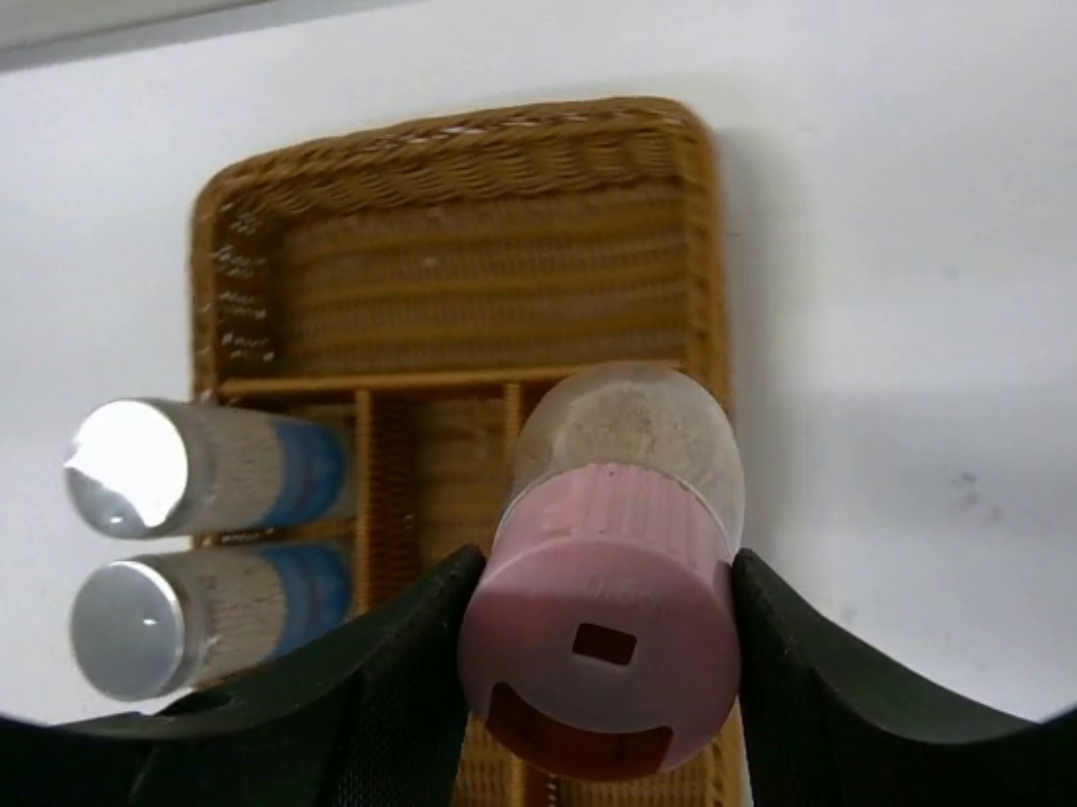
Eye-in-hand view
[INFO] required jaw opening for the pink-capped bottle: 1.5 inches
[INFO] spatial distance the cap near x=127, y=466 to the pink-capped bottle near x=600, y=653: 10.8 inches
